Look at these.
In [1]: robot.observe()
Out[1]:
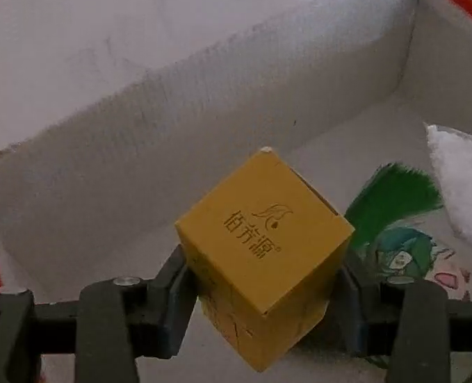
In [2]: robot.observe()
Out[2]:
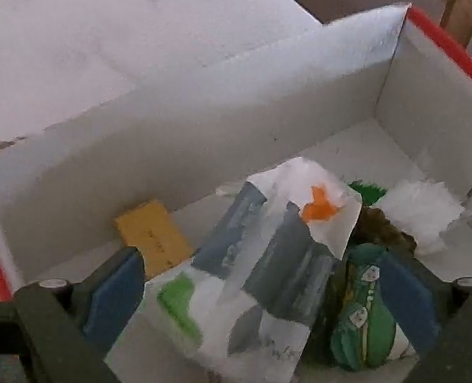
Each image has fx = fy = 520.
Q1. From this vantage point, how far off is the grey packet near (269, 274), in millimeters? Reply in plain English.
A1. About 234 mm.

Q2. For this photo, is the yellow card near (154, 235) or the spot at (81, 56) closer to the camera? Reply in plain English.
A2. It looks like the yellow card near (154, 235) is nearer.

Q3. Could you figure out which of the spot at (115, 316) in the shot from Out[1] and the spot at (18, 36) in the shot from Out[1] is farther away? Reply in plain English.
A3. I think the spot at (18, 36) in the shot from Out[1].

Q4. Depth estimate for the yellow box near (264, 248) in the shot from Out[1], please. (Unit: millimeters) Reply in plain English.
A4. It's 104 mm away.

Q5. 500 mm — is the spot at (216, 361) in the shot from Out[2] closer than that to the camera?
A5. Yes

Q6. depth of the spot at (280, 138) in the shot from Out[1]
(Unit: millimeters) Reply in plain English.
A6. Looks like 317 mm.

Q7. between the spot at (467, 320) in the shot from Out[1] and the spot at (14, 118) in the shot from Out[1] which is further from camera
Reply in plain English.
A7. The spot at (14, 118) in the shot from Out[1] sits farther back.

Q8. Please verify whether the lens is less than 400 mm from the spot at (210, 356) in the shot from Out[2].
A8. Yes

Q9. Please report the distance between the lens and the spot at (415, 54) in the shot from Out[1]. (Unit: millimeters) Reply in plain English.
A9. 318 mm.

